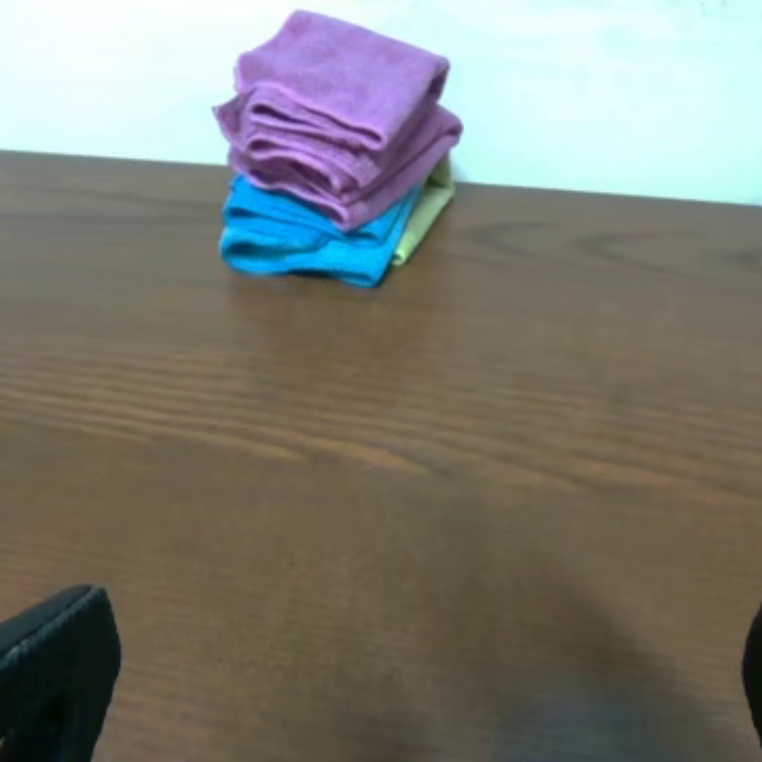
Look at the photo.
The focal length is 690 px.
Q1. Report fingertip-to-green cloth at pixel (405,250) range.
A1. approx 41.0 cm

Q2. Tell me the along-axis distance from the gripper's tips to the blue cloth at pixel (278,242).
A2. Around 37.5 cm to go.

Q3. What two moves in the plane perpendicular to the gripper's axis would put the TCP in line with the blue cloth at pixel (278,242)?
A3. The gripper should go 9.8 cm left and 4.4 cm down.

